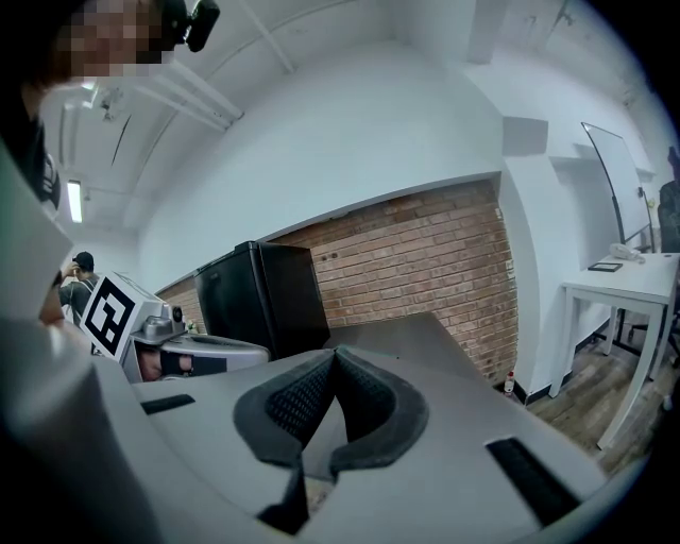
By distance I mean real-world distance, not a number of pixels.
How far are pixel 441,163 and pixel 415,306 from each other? Looks like 80 centimetres.
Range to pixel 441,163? Depth: 66 centimetres.
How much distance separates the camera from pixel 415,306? 85 centimetres, roughly.
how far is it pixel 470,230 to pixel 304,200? About 97 centimetres, straight-line.
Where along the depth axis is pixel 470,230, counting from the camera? I'd estimate 75 centimetres.
